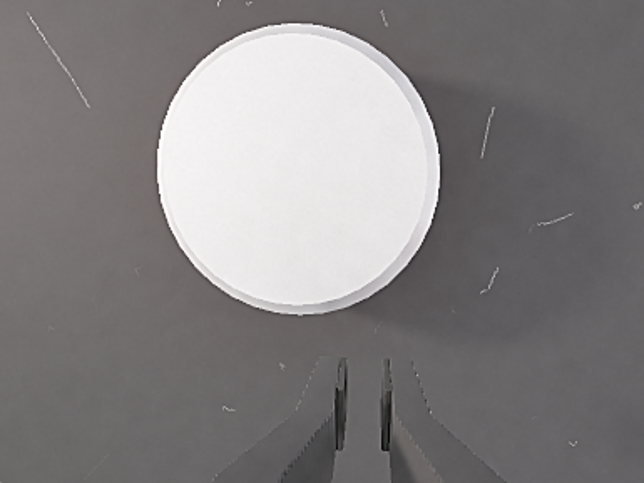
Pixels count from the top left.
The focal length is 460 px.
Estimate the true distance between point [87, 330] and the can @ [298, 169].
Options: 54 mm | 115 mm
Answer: 115 mm
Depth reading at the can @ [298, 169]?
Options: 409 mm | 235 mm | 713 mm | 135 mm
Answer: 135 mm
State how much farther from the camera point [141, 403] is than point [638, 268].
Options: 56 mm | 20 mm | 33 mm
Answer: 33 mm
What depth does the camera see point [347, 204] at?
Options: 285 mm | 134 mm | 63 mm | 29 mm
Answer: 134 mm
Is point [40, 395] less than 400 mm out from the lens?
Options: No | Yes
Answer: Yes
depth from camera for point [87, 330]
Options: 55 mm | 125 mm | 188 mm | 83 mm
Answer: 188 mm
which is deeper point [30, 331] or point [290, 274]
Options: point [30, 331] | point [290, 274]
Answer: point [30, 331]
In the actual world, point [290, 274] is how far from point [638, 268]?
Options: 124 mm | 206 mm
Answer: 124 mm
